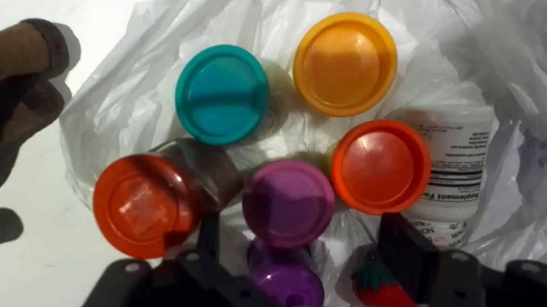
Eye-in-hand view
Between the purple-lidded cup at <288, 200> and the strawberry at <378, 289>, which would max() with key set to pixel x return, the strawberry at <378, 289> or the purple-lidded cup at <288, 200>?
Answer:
The strawberry.
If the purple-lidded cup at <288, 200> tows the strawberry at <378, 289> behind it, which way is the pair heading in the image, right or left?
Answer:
Left.
